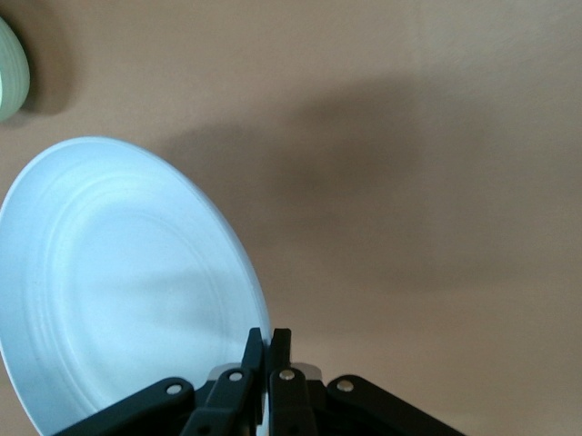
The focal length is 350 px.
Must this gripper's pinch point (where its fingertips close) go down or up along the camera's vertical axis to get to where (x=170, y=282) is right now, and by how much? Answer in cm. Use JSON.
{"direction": "up", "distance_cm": 2.3}

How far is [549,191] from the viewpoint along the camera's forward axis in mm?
287

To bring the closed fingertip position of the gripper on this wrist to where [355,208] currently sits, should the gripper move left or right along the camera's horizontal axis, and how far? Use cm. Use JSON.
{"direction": "right", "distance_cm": 7.1}

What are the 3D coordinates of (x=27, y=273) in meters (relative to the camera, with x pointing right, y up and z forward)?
(-0.163, -0.034, 0.214)

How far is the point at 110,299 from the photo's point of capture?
223 millimetres

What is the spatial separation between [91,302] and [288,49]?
250mm

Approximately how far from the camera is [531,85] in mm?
267

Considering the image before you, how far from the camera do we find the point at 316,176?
0.341 m

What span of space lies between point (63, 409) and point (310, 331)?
25.8 cm

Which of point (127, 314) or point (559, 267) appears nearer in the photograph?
point (127, 314)

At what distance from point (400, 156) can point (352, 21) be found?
0.389 feet

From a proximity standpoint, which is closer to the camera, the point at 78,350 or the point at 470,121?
the point at 78,350

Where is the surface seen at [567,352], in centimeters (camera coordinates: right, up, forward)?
(26.4, -12.9, 33.6)

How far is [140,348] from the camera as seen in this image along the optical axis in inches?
8.77

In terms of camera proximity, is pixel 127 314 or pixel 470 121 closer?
pixel 127 314

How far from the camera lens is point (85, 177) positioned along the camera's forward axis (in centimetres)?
18.7

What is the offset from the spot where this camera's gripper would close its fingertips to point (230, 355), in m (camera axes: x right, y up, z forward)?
(-0.024, -0.015, 0.028)

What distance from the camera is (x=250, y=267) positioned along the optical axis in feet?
0.499

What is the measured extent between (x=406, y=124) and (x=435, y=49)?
0.199ft

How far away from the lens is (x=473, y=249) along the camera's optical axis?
0.324 m

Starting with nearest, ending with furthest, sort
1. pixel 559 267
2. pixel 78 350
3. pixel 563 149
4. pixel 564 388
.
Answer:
pixel 78 350, pixel 563 149, pixel 559 267, pixel 564 388

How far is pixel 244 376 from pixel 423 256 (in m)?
0.266

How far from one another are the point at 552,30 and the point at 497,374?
0.322 meters

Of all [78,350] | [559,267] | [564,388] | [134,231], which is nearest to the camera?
[134,231]

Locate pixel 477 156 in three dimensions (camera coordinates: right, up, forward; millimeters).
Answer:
(156, 53, 295)

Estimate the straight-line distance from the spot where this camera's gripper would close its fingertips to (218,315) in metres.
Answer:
0.045

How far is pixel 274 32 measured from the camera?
0.301m
